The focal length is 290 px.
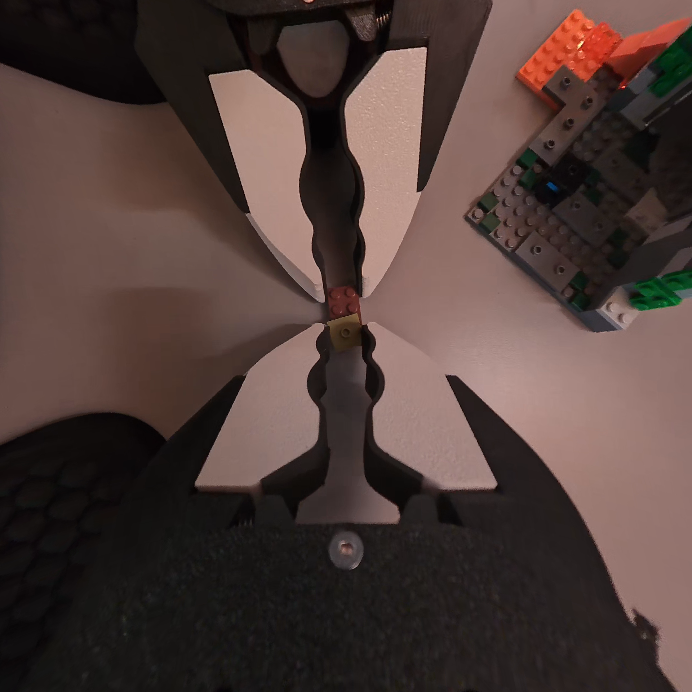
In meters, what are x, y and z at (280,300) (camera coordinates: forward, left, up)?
(0.161, 0.036, 0.025)

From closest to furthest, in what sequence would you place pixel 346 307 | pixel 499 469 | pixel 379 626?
1. pixel 379 626
2. pixel 499 469
3. pixel 346 307

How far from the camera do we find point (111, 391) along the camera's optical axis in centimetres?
15.8

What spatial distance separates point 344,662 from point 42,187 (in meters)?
0.24

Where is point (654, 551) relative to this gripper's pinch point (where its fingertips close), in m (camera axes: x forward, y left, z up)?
(0.013, -0.167, -0.120)

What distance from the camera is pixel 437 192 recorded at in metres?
0.16

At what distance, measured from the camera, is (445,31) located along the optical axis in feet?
0.28

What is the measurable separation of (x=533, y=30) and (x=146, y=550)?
0.931 feet

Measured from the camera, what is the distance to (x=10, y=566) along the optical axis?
0.442 ft

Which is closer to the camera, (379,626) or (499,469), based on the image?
(379,626)

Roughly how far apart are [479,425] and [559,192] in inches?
5.74

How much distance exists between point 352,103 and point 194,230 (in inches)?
4.35

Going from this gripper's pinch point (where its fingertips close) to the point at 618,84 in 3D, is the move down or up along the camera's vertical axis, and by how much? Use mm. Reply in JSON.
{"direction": "up", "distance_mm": 137}

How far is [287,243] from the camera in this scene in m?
0.12

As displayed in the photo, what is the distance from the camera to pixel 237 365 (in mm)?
159

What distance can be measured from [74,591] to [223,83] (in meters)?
0.22

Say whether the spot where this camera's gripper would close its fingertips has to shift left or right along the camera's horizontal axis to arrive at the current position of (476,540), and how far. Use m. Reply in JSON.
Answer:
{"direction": "right", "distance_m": 0.023}

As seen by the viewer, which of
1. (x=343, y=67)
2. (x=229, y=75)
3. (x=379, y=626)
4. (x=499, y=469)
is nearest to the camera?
(x=379, y=626)

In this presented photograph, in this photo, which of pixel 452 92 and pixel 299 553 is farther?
pixel 452 92

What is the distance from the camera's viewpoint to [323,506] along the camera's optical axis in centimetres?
15.7

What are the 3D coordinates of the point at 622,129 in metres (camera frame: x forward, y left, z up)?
(0.160, -0.153, 0.119)

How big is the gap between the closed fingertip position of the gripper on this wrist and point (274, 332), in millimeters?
42

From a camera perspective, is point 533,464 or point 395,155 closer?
point 533,464

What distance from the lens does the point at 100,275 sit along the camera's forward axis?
6.29 inches

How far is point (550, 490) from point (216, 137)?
138mm

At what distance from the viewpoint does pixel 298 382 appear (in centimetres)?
9.2

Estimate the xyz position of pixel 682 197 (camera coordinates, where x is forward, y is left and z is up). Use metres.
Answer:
(0.153, -0.177, 0.078)
